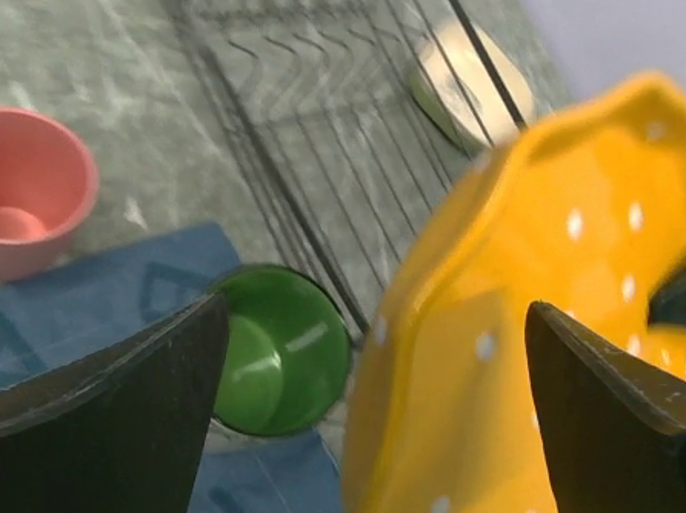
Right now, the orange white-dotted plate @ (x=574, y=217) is 2.7 inches from the gripper tips.
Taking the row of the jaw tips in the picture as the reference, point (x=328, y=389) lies below it.
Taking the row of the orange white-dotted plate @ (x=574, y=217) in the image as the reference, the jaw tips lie below it.
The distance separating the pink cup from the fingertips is 12.7 inches.
